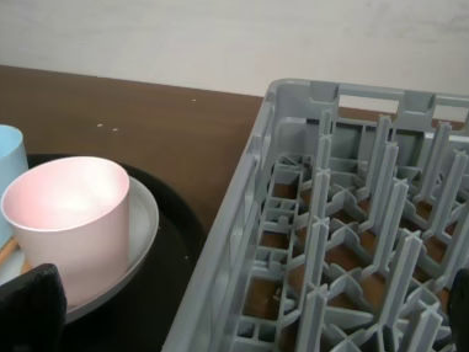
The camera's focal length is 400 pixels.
The sideways correction needed to align the end effector with the round black tray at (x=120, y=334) is eighty-nine millimetres left.
The camera sees the round black tray at a depth of two hundred sixty-seven millimetres.
From the wrist cam's viewpoint, getting the tool on the round black tray means going down.
